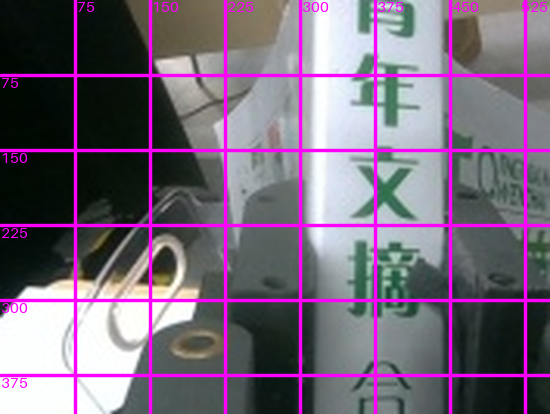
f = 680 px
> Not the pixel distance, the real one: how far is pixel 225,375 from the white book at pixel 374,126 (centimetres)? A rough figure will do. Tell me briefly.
It comes to 4 cm.
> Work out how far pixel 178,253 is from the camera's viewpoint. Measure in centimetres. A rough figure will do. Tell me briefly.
Approximately 44 cm.
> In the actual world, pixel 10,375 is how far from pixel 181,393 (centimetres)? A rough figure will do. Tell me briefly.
59 cm or so.
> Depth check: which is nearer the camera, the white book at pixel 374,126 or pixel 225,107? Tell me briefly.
It looks like the white book at pixel 374,126 is nearer.
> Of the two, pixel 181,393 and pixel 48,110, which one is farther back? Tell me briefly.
Pixel 48,110 sits farther back.
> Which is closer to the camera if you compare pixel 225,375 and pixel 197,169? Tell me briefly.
Should be pixel 225,375.
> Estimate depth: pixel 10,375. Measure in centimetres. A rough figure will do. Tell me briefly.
Its depth is about 59 cm.
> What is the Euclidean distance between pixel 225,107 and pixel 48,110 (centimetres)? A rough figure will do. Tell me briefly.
80 cm or so.
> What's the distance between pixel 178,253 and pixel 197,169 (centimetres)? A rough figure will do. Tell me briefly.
I get 127 cm.
